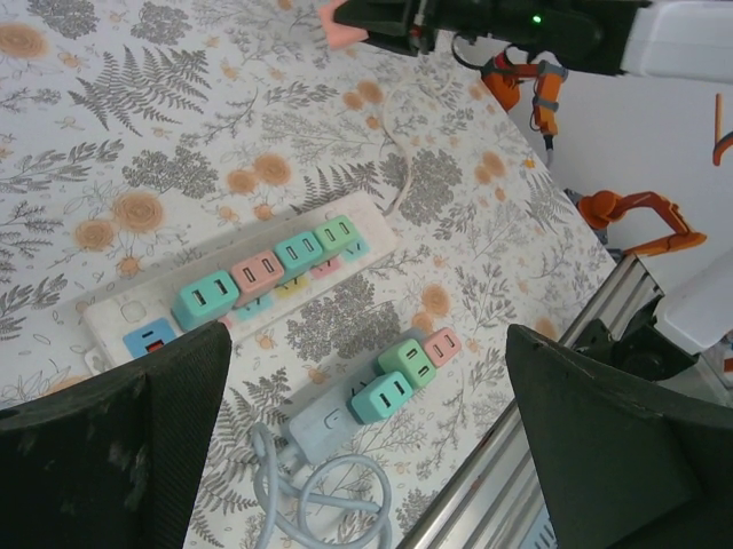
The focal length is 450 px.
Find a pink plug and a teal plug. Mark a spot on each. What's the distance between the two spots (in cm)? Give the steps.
Pink plug: at (441, 345), depth ~ 40.8 cm
Teal plug: at (385, 395), depth ~ 36.7 cm
Gap in the image plane ~ 6.3 cm
Depth gap = 40.8 - 36.7 = 4.1 cm
Total distance = sqrt(gap in the image plane**2 + depth gap**2) = sqrt(6.3**2 + 4.1**2) = 7.5 cm
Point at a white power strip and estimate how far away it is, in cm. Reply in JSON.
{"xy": [128, 311], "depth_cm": 33.9}
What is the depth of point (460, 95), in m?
0.720
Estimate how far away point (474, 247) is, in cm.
59.6
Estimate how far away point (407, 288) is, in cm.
51.5
